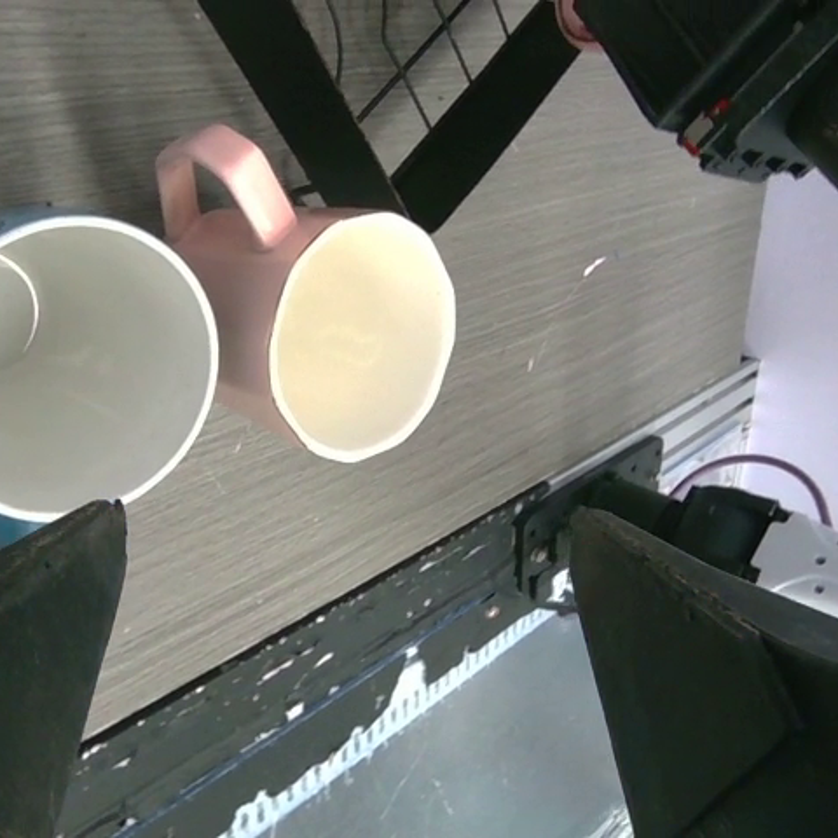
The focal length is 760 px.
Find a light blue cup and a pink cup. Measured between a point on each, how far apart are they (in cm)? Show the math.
Light blue cup: at (46, 318), depth ≈ 28.0 cm
Pink cup: at (323, 280), depth ≈ 26.6 cm
Offset across the image ≈ 10.5 cm
Depth offset = 28.0 − 26.6 = 1.4 cm
Total distance = √(offset across the image² + depth offset²) = √(10.5² + 1.4²) = 10.6 cm
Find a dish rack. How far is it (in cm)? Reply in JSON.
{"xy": [508, 53], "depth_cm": 37.1}
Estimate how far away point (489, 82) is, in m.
0.36
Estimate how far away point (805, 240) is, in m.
0.70
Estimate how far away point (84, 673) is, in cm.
12.6
